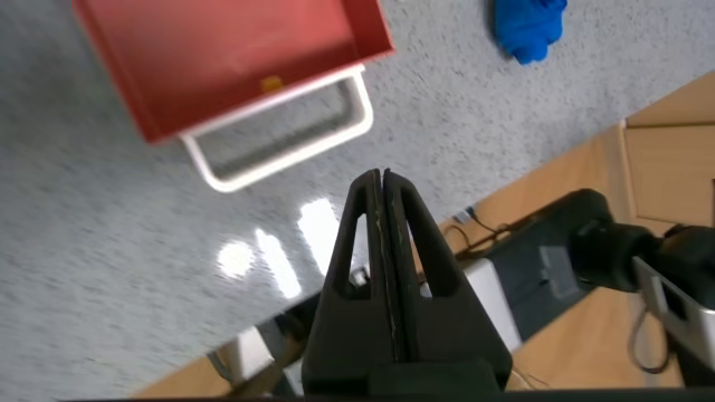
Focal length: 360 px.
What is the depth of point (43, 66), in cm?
25.2
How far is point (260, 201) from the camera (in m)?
0.32
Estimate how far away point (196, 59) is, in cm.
28.6
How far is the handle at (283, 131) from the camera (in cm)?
29.0
